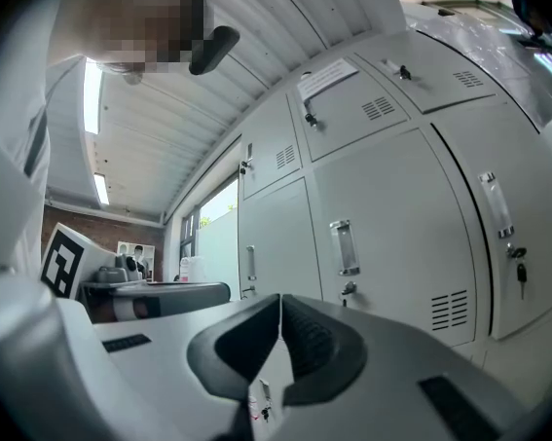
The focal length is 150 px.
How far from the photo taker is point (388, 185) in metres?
0.23

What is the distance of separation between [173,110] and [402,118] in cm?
218.5

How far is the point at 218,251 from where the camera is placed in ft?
6.98

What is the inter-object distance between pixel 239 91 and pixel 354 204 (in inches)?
72.68

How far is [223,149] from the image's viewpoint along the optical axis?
184.6cm

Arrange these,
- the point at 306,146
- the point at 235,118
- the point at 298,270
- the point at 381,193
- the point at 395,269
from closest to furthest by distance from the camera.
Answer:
the point at 395,269 < the point at 381,193 < the point at 298,270 < the point at 306,146 < the point at 235,118

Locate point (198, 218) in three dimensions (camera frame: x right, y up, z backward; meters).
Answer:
(-1.650, 0.041, -2.923)

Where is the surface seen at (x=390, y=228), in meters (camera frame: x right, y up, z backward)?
(0.208, -0.014, -0.223)

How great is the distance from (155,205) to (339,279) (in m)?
4.34

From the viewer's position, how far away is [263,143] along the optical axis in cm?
53.8

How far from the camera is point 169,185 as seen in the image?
8.537ft

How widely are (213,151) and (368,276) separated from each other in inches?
88.14

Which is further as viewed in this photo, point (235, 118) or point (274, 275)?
point (235, 118)

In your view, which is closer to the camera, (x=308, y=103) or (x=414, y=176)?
(x=414, y=176)

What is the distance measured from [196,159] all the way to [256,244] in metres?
2.37

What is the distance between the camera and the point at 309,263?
0.32 meters

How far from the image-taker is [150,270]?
3.10m

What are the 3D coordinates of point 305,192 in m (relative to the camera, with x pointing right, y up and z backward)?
(0.074, 0.072, -0.366)

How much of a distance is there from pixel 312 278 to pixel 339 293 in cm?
6.6

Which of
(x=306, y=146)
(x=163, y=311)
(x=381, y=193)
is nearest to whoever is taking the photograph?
(x=163, y=311)

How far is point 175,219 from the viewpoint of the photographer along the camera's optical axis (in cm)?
328.5

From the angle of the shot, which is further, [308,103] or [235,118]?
[235,118]

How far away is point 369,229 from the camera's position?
24.9cm
